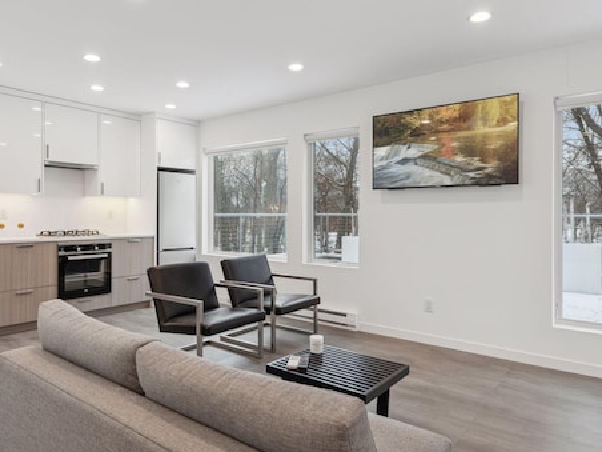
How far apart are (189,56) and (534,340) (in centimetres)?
368

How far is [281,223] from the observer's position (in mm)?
5449

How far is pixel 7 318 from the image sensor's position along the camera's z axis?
421 cm

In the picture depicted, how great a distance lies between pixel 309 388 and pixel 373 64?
11.2 feet

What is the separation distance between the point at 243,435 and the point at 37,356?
3.48ft

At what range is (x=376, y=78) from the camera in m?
4.30

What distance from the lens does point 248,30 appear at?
3163 mm

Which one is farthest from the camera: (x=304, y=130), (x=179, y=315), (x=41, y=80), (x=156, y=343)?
(x=304, y=130)

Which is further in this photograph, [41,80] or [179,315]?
[41,80]

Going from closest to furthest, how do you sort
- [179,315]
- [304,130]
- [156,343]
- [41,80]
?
[156,343], [179,315], [41,80], [304,130]

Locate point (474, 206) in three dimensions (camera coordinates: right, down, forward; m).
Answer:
(1.52, -0.18, 3.99)

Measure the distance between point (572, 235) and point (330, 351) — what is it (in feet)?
7.65

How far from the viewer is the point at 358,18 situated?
300cm

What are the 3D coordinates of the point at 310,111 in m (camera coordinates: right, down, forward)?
(0.10, -1.30, 5.02)

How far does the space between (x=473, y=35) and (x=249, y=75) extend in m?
1.94

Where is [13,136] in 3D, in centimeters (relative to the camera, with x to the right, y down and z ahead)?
(-302, -94, 443)

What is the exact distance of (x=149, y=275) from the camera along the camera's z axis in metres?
3.48

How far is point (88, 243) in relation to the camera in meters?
4.88

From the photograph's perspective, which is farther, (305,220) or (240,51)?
(305,220)

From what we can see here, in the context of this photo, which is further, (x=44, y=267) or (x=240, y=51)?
(x=44, y=267)

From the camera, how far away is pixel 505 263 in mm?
3848

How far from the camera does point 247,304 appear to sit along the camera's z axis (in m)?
4.05

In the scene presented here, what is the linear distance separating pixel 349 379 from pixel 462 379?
149cm
